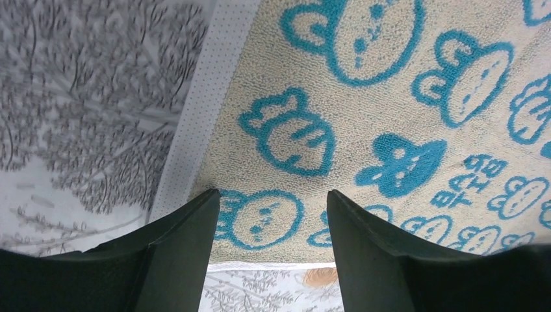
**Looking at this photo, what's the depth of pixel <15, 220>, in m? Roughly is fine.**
Pixel <15, 220> sits about 0.13 m away.

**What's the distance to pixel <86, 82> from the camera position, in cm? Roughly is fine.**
Somewhere near 10 cm.

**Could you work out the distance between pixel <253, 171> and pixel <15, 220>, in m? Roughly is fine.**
It comes to 0.11 m.

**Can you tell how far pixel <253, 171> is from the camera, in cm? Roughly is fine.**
Its depth is about 15 cm.

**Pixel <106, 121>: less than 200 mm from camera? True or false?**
True.

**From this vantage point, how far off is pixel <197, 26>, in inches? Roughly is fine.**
Approximately 4 in.

